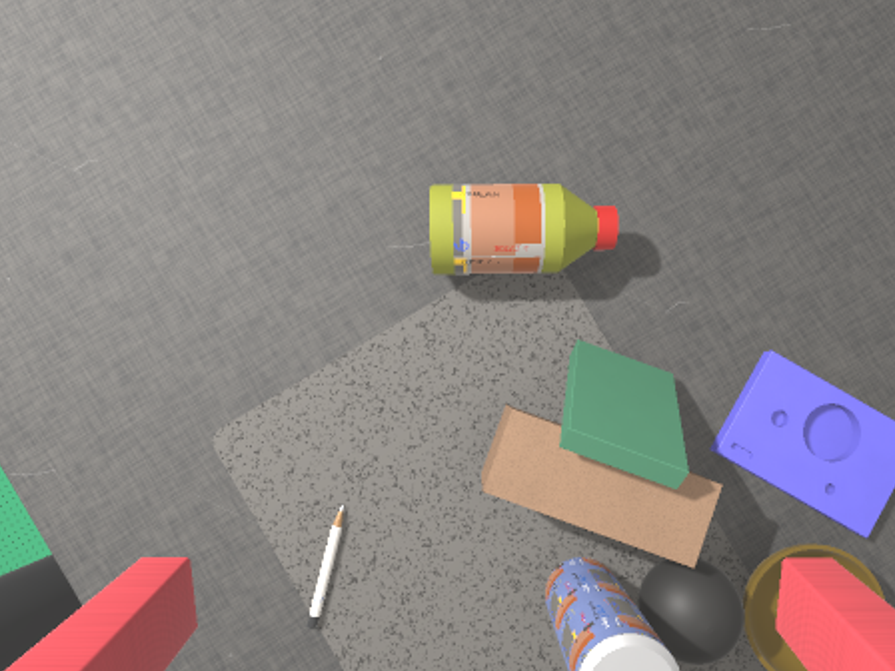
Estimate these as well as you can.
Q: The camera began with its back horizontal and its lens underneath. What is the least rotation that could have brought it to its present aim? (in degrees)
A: 5 deg
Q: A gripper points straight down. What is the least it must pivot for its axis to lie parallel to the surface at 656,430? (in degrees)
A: 36 deg
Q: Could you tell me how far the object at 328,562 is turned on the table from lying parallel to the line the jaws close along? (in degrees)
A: 76 deg
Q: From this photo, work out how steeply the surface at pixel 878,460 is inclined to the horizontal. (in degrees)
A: 0 deg
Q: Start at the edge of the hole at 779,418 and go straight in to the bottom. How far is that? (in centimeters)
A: 0.6 cm
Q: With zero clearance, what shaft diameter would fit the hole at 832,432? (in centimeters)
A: 4.2 cm
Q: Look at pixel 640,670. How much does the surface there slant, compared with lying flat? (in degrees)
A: 0 deg
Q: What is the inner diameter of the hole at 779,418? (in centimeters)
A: 1.2 cm
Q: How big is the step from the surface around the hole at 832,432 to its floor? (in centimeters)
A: 0.9 cm
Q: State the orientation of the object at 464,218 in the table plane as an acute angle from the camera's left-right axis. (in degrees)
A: 1 deg
